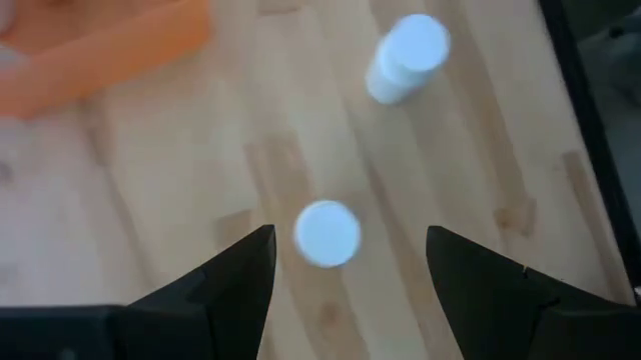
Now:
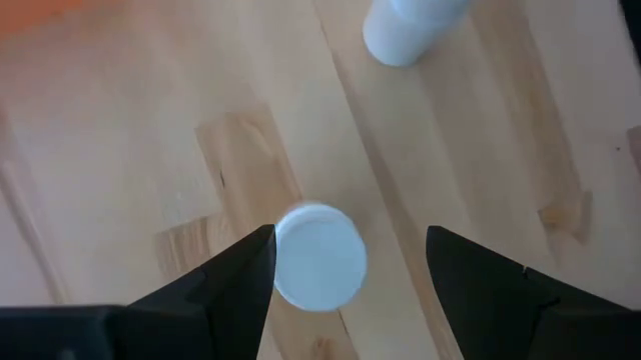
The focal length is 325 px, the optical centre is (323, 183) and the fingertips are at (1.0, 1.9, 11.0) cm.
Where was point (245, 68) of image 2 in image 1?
[280, 106]
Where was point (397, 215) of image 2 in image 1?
[386, 211]
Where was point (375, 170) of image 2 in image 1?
[370, 179]
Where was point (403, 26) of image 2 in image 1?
[388, 80]
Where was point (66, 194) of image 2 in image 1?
[152, 191]
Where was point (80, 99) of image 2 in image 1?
[165, 126]
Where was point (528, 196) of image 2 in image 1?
[485, 201]
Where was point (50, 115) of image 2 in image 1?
[143, 136]
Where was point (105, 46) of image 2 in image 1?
[185, 90]
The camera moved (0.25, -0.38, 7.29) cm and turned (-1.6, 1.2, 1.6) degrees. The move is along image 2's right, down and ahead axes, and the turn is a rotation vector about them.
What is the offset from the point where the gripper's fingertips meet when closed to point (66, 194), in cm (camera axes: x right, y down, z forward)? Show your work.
Match in image 1: (152, 191)
Lens distortion: small
Without the rotation = (152, 191) rotated by (1.6, -1.2, -1.6) degrees = (143, 187)
Shift in x = 143 - 66 = 77 px
Pixels from centre = 143 - 323 = -180 px
Depth = (focal length * move right - pixels from centre * move ahead) / shift = (325 * 0.25 - (-180) * 7.29) / 77 = (81.25 - (-1312.2)) / 77 = 1393.45 / 77 = 18.1 cm
Right of the camera ≈ -14.5 cm
Down from the camera ≈ 0.6 cm
From the fingertips = (right, down, depth) - fingertips = (-14.5, 0.6, 18.1) - (1.0, 1.9, 11.0) = (-15.5, -1.3, 7.1) cm
Between the fingers? no
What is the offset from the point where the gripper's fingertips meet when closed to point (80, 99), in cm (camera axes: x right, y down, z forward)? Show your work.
Match in image 1: (165, 126)
Lens distortion: small
Without the rotation = (165, 126) rotated by (1.6, -1.2, -1.6) degrees = (154, 121)
Shift in x = 154 - 80 = 74 px
Pixels from centre = 154 - 323 = -169 px
Depth = (focal length * move right - pixels from centre * move ahead) / shift = (325 * 0.25 - (-169) * 7.29) / 74 = (81.25 - (-1232.01)) / 74 = 1313.26 / 74 = 17.7 cm
Right of the camera ≈ -13.4 cm
Down from the camera ≈ -4.6 cm
From the fingertips = (right, down, depth) - fingertips = (-13.4, -4.6, 17.7) - (1.0, 1.9, 11.0) = (-14.4, -6.5, 6.7) cm
Between the fingers? no
